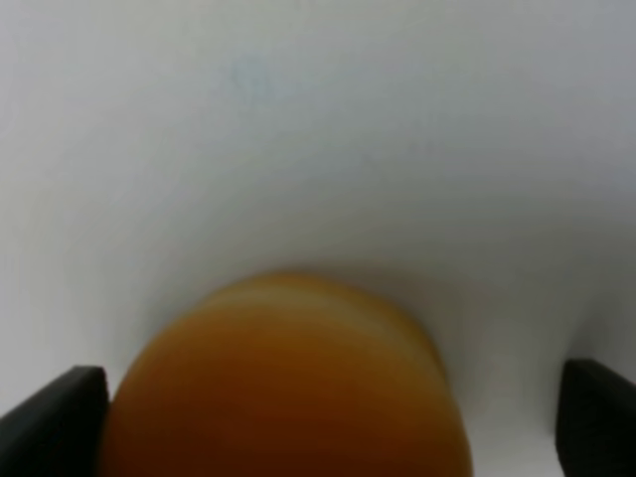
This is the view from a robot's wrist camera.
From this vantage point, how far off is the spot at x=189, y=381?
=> 9.2 cm
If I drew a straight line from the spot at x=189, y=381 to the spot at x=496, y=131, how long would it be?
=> 6.4 cm
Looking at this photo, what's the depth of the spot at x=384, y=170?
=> 10.7 cm
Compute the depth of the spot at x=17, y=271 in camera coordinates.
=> 12.7 cm
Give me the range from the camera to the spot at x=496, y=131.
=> 10.1 cm
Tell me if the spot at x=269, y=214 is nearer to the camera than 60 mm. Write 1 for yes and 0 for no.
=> 0
